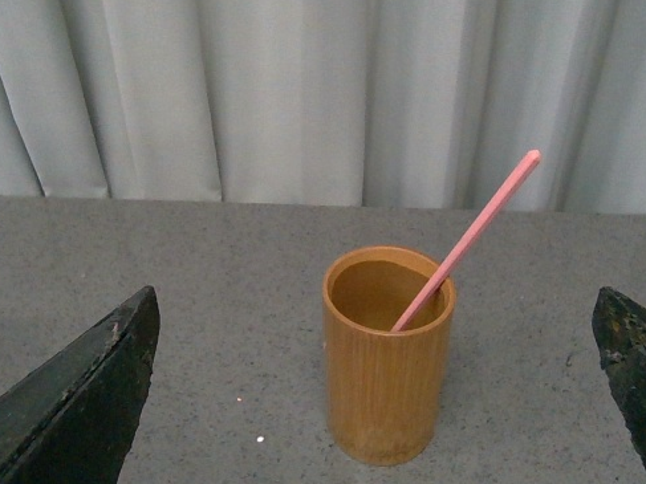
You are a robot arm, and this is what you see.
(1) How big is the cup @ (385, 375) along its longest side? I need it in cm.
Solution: about 14.9 cm
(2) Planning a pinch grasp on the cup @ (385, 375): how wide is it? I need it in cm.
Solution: about 7.5 cm
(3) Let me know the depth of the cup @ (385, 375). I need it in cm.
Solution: about 31.1 cm
